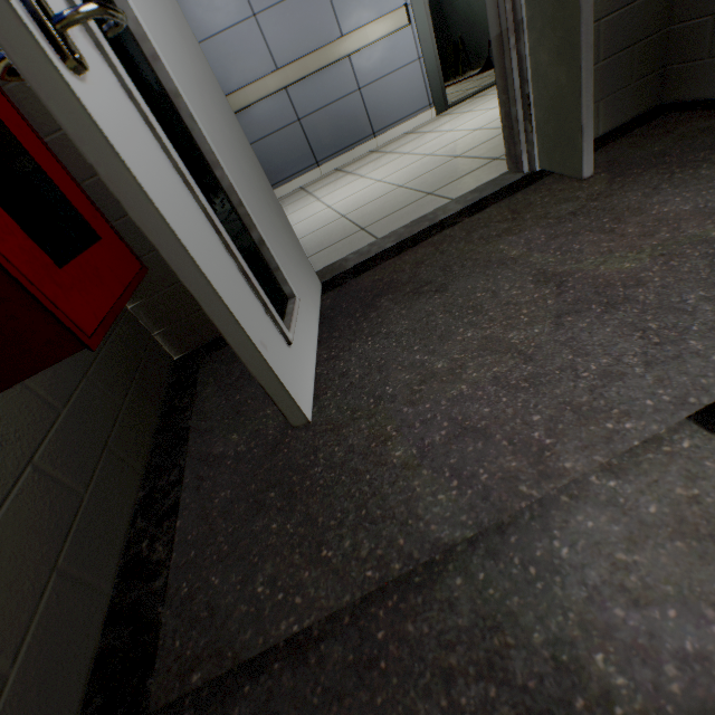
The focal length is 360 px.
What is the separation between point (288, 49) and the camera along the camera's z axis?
3914 millimetres

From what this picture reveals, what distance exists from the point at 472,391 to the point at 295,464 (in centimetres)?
53

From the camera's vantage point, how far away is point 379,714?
1.80 ft

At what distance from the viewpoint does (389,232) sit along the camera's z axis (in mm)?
2102

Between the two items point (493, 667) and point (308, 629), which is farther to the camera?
point (308, 629)

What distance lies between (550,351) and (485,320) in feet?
0.82

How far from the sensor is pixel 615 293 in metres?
1.03

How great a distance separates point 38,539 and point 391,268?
1523 mm

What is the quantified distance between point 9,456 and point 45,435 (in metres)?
0.12

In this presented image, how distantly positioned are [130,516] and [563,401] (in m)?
1.26

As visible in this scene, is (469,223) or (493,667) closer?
(493,667)

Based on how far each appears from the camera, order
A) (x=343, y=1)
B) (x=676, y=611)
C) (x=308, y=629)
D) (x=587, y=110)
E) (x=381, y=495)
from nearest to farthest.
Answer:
(x=676, y=611), (x=308, y=629), (x=381, y=495), (x=587, y=110), (x=343, y=1)

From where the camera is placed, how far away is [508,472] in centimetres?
75

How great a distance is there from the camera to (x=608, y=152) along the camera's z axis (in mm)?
1765

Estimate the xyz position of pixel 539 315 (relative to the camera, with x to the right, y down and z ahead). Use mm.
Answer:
(548, -126, 1079)

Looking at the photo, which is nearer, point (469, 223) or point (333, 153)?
point (469, 223)

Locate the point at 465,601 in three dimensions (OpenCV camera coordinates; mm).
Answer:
(185, 420, 615)

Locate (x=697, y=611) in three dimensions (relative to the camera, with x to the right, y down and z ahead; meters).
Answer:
(0.48, 0.36, 0.50)

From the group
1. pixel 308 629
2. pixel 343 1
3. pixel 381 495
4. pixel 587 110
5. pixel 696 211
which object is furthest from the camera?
pixel 343 1

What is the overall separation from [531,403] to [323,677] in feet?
2.27

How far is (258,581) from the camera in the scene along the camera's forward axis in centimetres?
79

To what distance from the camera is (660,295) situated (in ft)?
3.14

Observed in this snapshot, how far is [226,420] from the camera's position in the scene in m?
1.30
